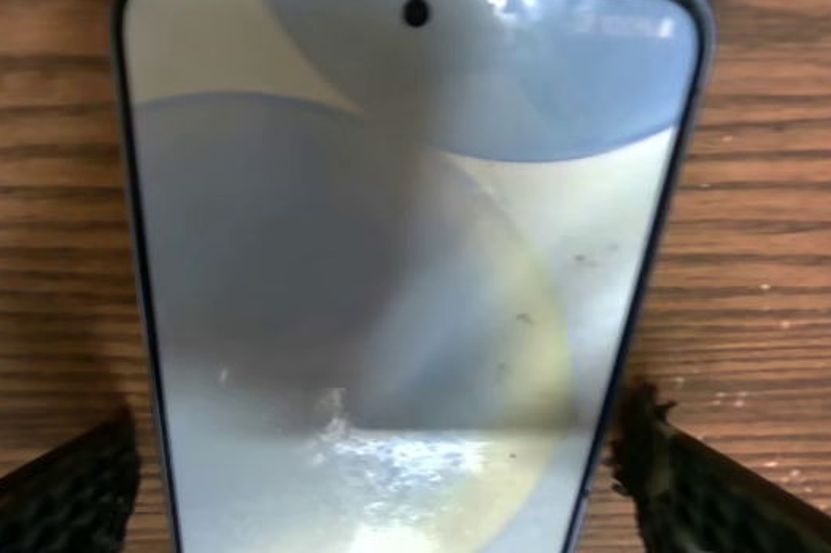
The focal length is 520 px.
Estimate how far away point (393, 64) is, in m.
0.068
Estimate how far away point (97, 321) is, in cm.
8.8
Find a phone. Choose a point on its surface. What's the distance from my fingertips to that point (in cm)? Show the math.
Where the fingertips would meet: pixel (360, 450), depth ≈ 9.5 cm
Phone: pixel (407, 139), depth ≈ 7.1 cm
Forward = object depth - fingertip depth = 7.1 - 9.5 = -2.4 cm
Right of the fingertips ≈ 0.7 cm
Down from the fingertips ≈ -5.1 cm
Straight-line distance = √(forward² + right² + down²) = √((-2.4)² + 0.7² + (-5.1)²) = 5.7 cm
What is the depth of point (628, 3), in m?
0.065
